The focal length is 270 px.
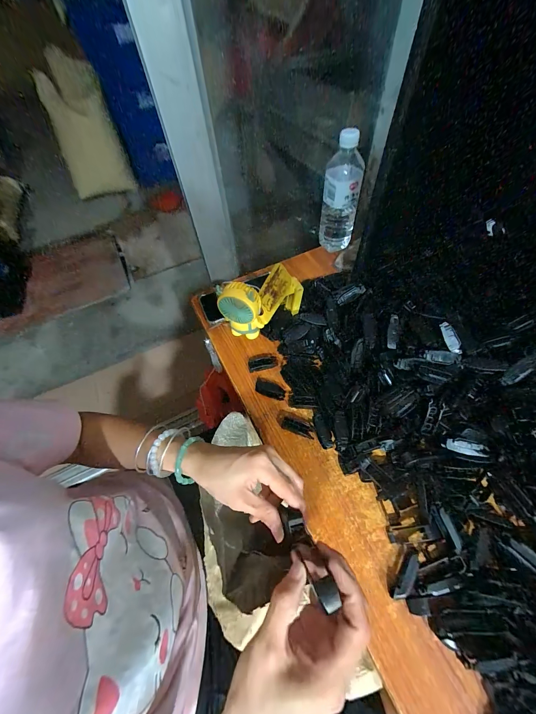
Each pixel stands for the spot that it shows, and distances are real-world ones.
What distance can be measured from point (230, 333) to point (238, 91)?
0.34m

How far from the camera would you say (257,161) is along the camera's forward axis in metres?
0.57

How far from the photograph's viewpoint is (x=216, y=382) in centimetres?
106.0

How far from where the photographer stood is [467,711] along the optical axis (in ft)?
0.80

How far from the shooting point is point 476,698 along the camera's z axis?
24.8 centimetres

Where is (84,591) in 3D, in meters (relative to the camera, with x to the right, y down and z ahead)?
(-0.133, 0.171, 0.197)

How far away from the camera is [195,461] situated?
28.1 centimetres

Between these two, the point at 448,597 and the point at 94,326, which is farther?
the point at 94,326

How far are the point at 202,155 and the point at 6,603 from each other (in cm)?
72.4

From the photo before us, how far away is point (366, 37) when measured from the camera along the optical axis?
0.30 meters

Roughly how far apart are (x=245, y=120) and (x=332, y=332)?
1.219 ft

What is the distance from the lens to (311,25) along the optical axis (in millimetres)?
209

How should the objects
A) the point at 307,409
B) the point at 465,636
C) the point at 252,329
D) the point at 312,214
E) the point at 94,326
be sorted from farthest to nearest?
the point at 94,326, the point at 312,214, the point at 252,329, the point at 307,409, the point at 465,636

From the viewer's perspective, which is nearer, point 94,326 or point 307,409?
point 307,409

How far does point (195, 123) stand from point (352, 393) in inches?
21.04

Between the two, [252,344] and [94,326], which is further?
[94,326]

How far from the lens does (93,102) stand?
152.3 centimetres

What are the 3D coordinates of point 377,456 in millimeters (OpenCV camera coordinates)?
(149, 136, 369)

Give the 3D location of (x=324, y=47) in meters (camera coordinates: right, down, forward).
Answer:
(0.054, -0.296, 0.259)

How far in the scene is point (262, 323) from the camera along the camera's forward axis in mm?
461

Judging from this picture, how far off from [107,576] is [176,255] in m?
1.63

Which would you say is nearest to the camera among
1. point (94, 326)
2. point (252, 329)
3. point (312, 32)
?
point (312, 32)

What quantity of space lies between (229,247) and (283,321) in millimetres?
618
